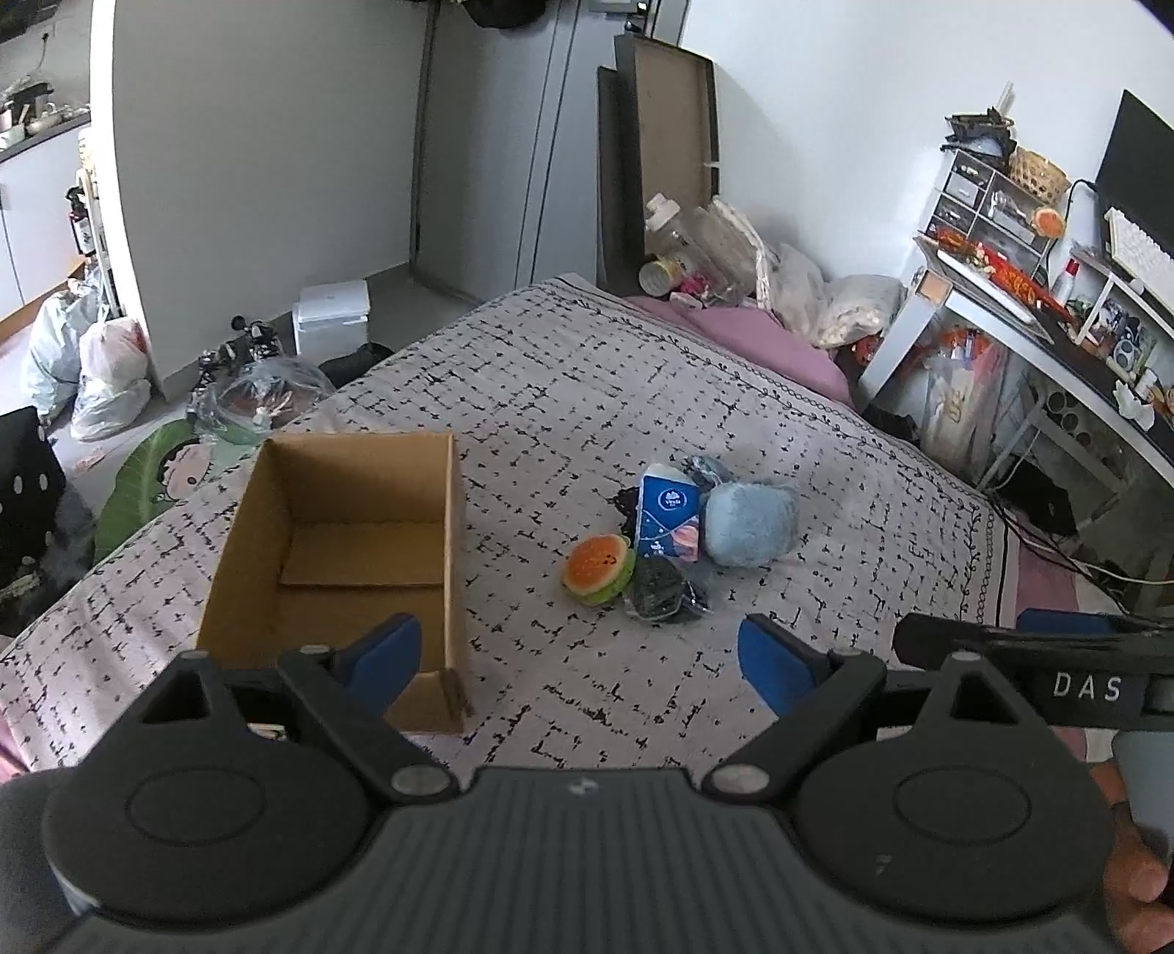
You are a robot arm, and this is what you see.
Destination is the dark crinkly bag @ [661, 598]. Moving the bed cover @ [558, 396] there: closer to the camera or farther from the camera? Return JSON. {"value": "closer"}
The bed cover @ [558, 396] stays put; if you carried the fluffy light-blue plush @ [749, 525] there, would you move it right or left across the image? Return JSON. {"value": "left"}
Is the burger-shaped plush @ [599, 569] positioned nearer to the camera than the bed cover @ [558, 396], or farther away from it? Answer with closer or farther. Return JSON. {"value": "closer"}
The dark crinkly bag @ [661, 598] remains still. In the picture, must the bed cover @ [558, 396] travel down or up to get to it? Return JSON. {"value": "down"}
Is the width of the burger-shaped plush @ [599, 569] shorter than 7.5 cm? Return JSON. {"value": true}
